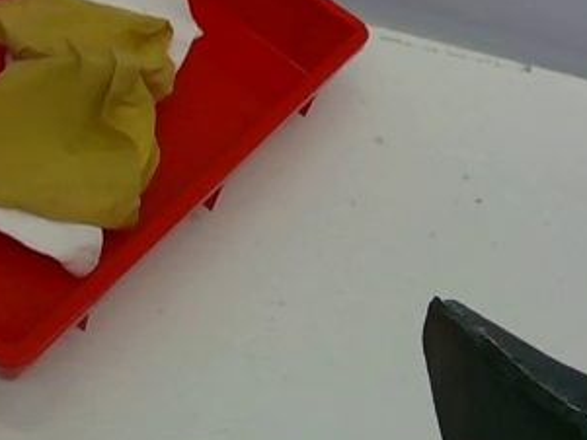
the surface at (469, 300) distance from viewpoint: 650 mm
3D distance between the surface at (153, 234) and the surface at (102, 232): 59 mm
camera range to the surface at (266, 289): 595 mm
